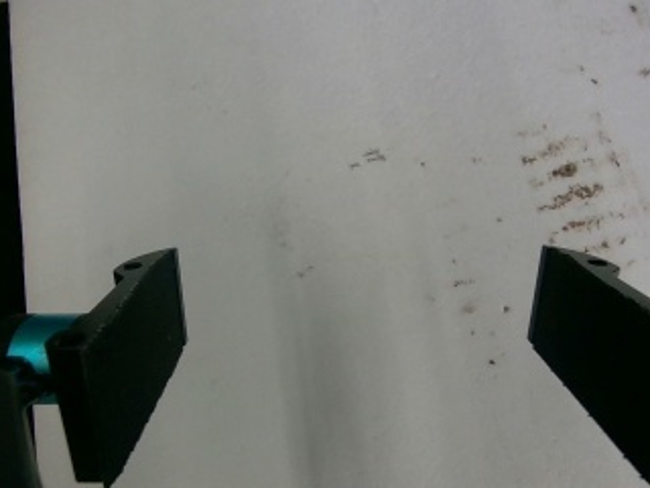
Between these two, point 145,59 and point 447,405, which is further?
point 145,59

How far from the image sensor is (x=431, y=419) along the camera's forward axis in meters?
0.172

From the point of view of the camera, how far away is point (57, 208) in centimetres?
19.8

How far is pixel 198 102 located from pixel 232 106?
0.017 m

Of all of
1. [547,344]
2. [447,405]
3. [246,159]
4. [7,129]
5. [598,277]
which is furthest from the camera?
[7,129]

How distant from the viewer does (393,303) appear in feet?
0.598

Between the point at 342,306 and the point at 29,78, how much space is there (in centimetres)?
19.1

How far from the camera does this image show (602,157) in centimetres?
19.0

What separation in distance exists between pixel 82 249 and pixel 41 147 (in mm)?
56

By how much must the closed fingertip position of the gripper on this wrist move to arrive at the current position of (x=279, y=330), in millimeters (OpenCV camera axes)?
(-24, 29, 70)

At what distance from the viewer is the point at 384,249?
187 mm

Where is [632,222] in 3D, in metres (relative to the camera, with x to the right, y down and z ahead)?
(0.126, -0.009, 0.184)

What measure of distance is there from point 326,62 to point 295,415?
0.157 m

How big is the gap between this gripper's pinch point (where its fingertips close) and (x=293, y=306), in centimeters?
7.6

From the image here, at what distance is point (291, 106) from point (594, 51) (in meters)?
0.138

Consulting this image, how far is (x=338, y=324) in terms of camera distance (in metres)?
0.182

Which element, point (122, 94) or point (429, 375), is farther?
point (122, 94)

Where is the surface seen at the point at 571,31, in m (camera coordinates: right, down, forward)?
(0.112, -0.097, 0.203)

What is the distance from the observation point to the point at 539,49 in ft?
0.662

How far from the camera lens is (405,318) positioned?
0.181m

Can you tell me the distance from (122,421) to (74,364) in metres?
0.016

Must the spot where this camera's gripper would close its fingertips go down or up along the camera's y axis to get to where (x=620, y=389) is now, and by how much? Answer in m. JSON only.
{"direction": "down", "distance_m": 0.020}

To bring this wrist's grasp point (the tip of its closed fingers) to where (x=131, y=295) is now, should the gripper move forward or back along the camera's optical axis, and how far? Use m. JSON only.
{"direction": "back", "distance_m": 0.034}

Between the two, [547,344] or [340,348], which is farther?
[340,348]

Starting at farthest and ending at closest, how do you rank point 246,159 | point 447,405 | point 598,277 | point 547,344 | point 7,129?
point 7,129 > point 246,159 > point 447,405 > point 547,344 > point 598,277

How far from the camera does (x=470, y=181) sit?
7.52 inches

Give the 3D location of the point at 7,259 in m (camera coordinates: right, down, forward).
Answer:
(-0.218, 0.011, 0.294)
